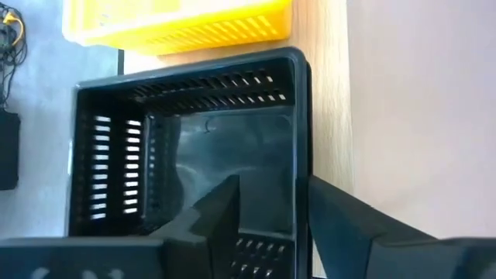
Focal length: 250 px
- How far forward must the end effector still travel before its fingertips draw level with the black basket at (186, 155)? I need it in cm. Answer in a sentence.
- Along the gripper's pointing direction, the black basket at (186, 155) lies ahead of the fingertips by 8.8 centimetres.
- Work out how far left or right the black basket at (186, 155) is from the claw. I need it in cm. Answer in a sentence.
- To be in line with the black basket at (186, 155), the fingertips should slide 6.1 centimetres to the left.
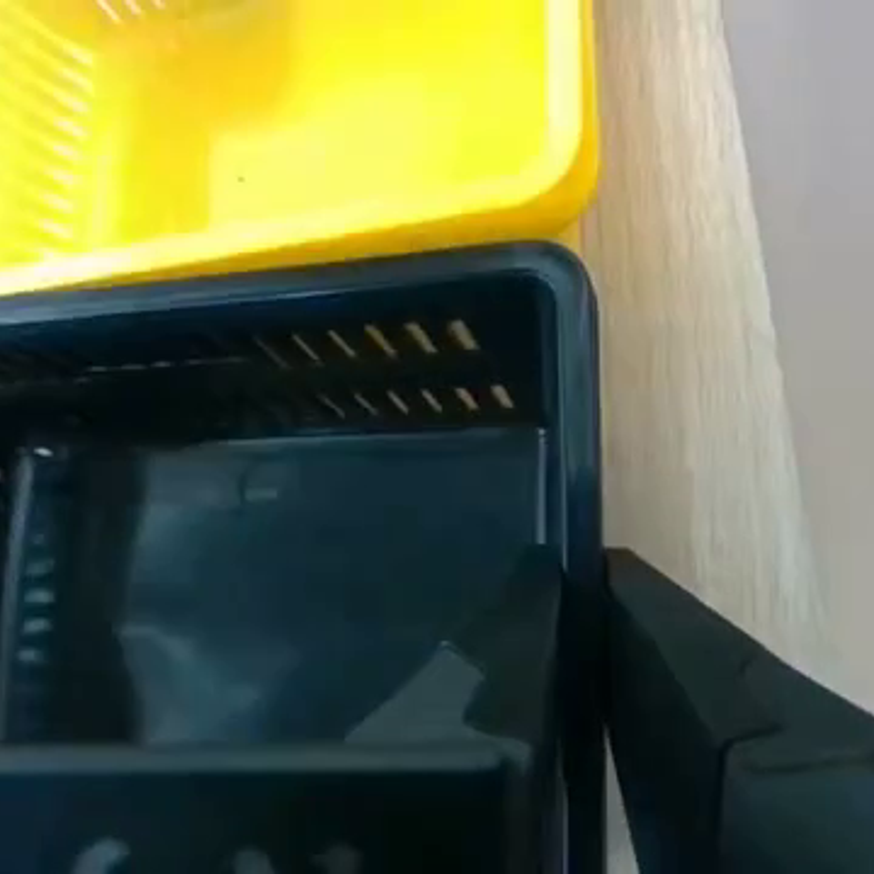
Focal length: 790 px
- How far forward must the end effector still travel before its fingertips draw level with the black basket at (161, 559)? I need it in cm. Answer in a sentence.
- Along the gripper's pointing direction, the black basket at (161, 559) lies ahead of the fingertips by 5.4 centimetres.
- Work out how far left or right the black basket at (161, 559) is from the claw. I need it in cm. Answer in a sentence.
- To be in line with the black basket at (161, 559), the fingertips should slide 8.5 centimetres to the left.
